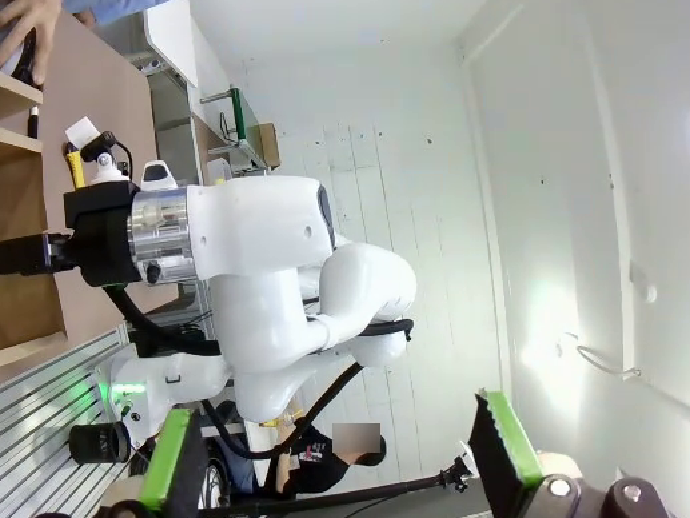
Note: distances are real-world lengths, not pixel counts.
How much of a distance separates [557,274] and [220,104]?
2.28 m

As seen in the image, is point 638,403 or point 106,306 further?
point 638,403

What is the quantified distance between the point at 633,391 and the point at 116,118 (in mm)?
2541

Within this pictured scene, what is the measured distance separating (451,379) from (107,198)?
12.088ft

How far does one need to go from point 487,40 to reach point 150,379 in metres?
3.24

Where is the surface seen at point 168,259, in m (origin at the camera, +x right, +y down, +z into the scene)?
(-0.149, 0.000, 0.392)

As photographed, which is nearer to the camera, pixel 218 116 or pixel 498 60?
pixel 218 116

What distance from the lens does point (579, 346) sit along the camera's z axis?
2680 millimetres

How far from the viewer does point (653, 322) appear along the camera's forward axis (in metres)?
1.98

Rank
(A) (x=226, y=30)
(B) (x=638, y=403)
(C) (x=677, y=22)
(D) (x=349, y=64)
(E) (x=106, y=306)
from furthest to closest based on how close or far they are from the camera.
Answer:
(D) (x=349, y=64) > (A) (x=226, y=30) > (B) (x=638, y=403) > (C) (x=677, y=22) > (E) (x=106, y=306)

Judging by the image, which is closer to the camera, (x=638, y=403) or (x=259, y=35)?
(x=638, y=403)

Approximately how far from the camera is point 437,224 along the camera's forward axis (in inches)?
146.08

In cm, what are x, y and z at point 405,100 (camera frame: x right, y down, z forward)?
(48.0, -124.4, 365.8)

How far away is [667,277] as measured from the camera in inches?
73.08

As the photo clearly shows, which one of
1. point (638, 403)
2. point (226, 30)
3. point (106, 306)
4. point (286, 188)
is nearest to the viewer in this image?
point (286, 188)

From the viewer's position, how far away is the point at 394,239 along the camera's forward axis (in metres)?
3.69

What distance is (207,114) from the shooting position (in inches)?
89.50

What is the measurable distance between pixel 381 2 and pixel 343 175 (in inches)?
52.21

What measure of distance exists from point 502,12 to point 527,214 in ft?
4.59

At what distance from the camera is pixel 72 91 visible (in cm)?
73.2

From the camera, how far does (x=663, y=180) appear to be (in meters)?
1.80

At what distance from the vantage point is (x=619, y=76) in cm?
195.1

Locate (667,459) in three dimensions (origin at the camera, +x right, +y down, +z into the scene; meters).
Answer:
(1.605, 0.946, 1.851)
